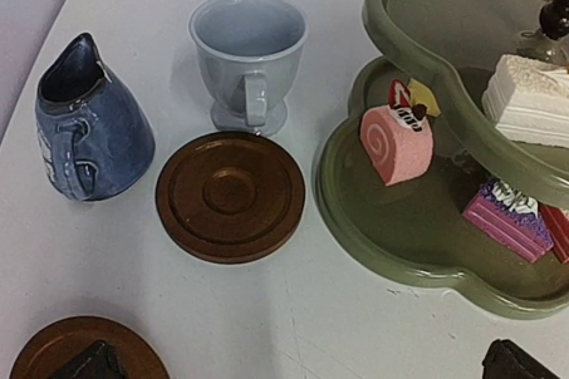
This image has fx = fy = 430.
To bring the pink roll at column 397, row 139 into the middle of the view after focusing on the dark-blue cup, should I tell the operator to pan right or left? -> right
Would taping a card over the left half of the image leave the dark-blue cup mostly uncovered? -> no
